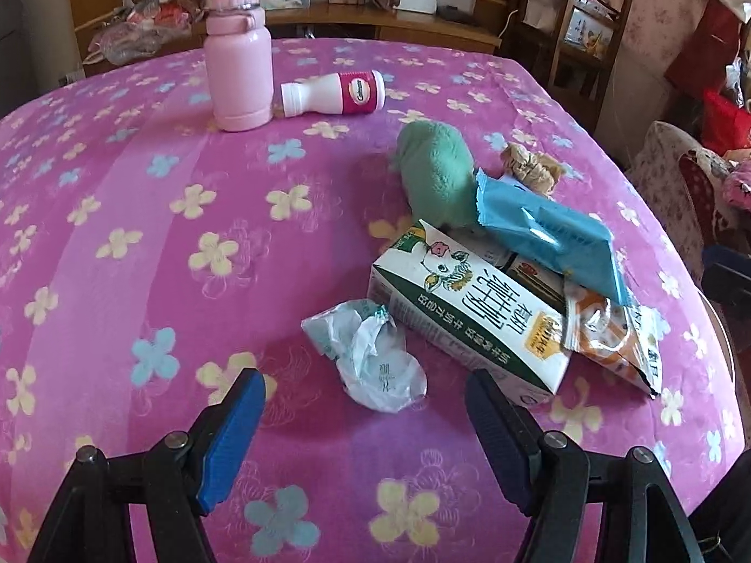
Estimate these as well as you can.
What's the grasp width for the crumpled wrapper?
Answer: Width-wise, the crumpled wrapper comes in at 6.1 cm.
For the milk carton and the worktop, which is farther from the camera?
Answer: Of the milk carton and the worktop, the one with the larger depth is the worktop.
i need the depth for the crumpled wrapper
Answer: The distance between the lens and the crumpled wrapper is 15.3 cm.
